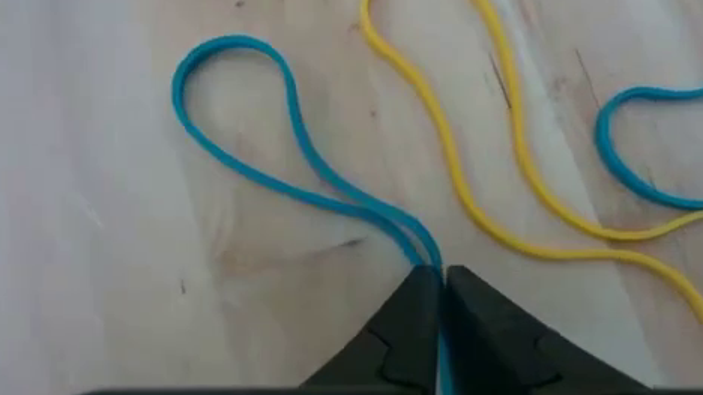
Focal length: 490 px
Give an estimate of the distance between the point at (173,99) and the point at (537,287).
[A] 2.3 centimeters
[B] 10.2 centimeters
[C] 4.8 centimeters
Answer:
[B] 10.2 centimeters
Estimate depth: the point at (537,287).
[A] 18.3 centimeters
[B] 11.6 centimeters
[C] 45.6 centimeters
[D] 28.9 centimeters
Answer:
[B] 11.6 centimeters
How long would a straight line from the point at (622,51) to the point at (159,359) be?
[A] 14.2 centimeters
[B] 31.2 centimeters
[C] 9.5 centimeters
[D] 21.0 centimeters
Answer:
[A] 14.2 centimeters
